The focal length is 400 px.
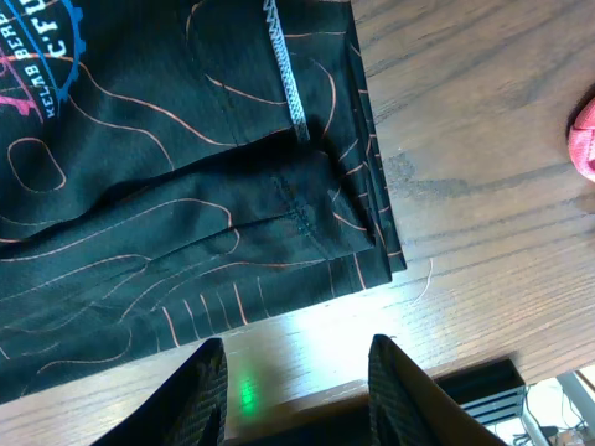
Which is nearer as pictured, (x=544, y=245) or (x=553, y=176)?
(x=553, y=176)

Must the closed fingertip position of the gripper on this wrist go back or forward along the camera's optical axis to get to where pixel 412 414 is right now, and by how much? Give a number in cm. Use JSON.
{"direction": "back", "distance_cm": 3.2}

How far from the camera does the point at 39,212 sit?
12.9 centimetres

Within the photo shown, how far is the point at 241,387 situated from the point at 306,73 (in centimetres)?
20.2

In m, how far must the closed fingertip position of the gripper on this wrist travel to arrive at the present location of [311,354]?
0.152

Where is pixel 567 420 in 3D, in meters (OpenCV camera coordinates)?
(1.493, 1.095, 2.218)

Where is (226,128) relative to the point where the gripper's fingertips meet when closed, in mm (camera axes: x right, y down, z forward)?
(-21, -63, 27)

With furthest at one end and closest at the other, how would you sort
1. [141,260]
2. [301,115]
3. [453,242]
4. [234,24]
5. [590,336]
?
[590,336] → [453,242] → [141,260] → [301,115] → [234,24]

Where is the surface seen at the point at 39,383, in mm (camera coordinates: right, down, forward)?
(-135, 84, 207)

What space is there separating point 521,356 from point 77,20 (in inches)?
12.59

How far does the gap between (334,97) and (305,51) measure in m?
0.020

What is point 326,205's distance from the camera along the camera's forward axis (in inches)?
5.44

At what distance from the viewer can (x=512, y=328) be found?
25.9 cm

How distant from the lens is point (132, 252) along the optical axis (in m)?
0.144

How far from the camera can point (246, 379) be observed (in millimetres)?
246

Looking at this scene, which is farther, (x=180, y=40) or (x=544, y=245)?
(x=544, y=245)

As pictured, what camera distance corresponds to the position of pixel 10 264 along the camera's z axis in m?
0.139

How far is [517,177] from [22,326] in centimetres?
22.1

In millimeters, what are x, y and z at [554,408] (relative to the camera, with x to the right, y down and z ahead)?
(1422, 1025, 2215)

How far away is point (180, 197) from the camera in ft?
0.438

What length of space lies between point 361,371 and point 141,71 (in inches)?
8.80

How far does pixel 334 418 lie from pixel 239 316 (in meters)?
0.155

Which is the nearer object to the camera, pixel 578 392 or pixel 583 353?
pixel 583 353

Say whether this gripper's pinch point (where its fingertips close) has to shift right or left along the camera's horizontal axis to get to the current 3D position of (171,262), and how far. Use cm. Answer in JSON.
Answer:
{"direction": "left", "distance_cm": 4.7}

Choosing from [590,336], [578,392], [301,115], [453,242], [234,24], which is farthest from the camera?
[578,392]

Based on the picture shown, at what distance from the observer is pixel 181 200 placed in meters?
0.134

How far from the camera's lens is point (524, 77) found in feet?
0.467
